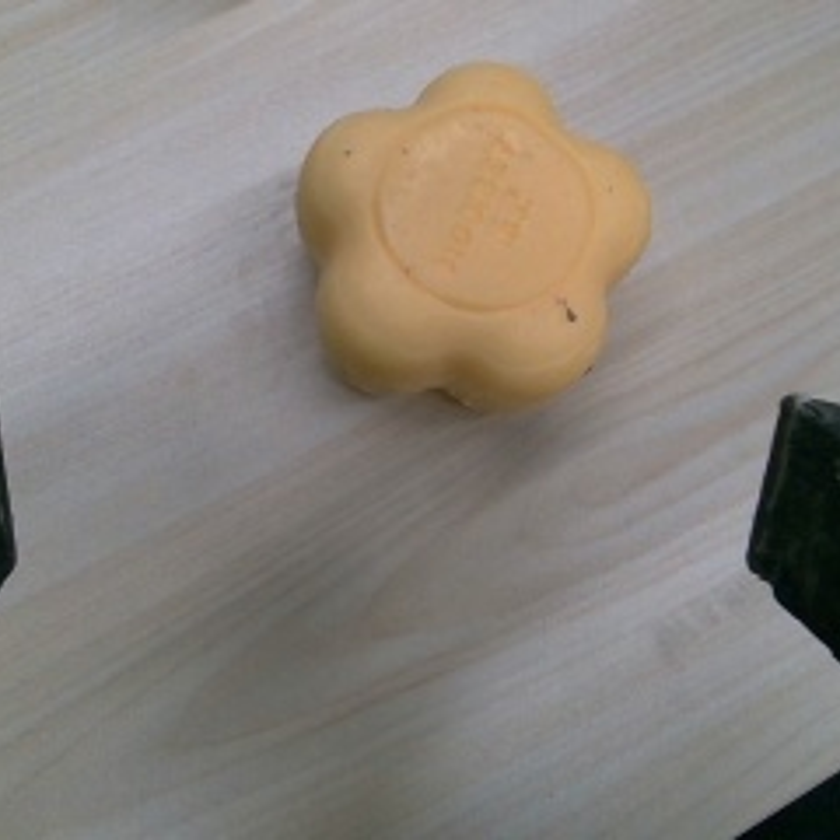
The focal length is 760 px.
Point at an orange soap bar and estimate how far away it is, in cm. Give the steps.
Position in the image: (470, 211)
Opposite edges: (444, 74), (513, 407)
Apparent size = √((513 - 444)² + (407 - 74)²) = 340 px
Physical size ≈ 6.2 cm
Depth = focal length · physical size / apparent size = 760 · 6.2 / 340 = 13.9 cm
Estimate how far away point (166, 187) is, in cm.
16.8
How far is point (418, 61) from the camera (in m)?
0.176
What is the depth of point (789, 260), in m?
0.171
